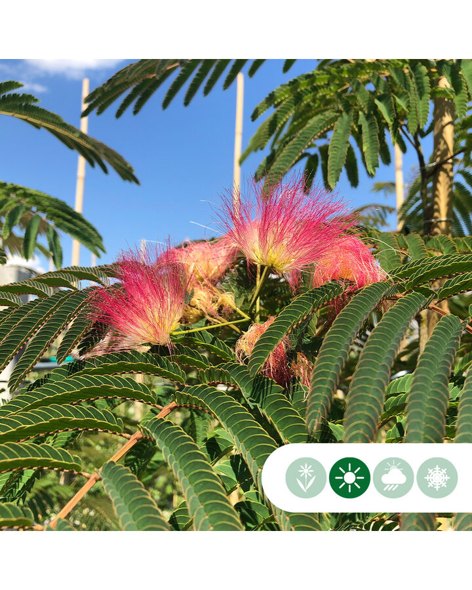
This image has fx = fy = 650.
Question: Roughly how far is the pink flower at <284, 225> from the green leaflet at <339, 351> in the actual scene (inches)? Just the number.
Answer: 3.2

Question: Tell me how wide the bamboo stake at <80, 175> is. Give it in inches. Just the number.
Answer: 0.5

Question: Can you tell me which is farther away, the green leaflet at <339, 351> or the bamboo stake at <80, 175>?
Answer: bamboo stake

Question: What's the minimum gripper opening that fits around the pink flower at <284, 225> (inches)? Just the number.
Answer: 2.4

